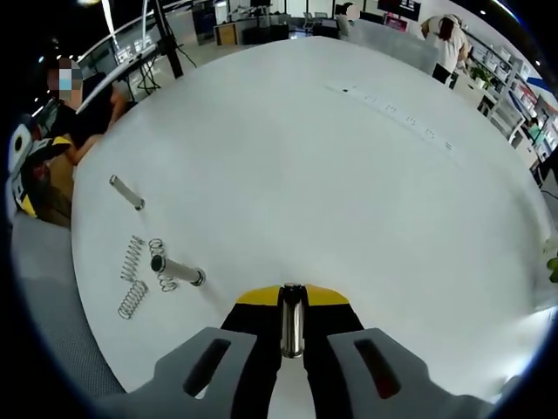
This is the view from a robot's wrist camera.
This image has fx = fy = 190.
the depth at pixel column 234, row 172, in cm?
19.9cm
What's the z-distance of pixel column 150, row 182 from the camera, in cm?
20.1cm
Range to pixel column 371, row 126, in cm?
23.8cm
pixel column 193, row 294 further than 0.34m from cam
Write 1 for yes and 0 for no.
0
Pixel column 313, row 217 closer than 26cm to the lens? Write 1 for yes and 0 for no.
1
